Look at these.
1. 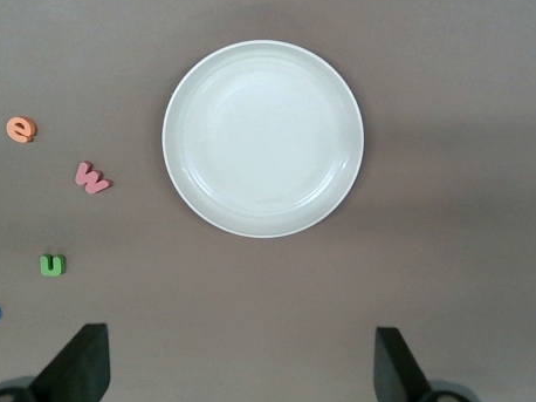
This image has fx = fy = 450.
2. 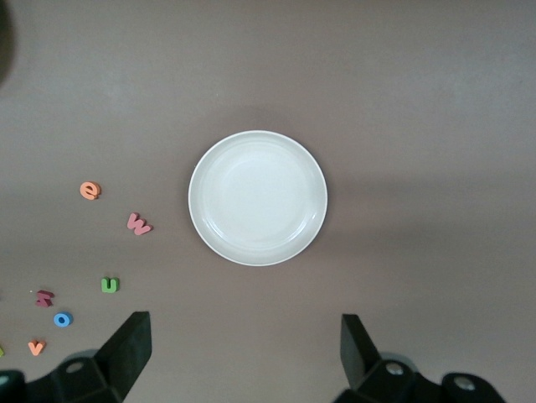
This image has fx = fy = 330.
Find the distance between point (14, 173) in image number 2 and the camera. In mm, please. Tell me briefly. 480 millimetres or so.
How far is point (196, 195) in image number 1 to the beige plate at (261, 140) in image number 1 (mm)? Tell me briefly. Straight line: 89 millimetres.
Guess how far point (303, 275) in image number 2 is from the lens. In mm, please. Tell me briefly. The camera is 517 millimetres from point (303, 275) in image number 2.
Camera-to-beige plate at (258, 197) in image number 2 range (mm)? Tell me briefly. Around 483 millimetres.
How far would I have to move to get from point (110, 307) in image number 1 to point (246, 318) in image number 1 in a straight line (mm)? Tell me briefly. The distance is about 158 millimetres.
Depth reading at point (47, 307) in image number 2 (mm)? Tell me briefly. That's 523 millimetres.
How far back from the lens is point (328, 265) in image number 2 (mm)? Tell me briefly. Somewhere near 513 millimetres.
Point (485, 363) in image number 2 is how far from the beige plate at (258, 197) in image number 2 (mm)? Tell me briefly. The distance is about 487 millimetres.
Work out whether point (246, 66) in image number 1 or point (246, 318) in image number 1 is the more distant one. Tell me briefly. Point (246, 318) in image number 1 is further away.
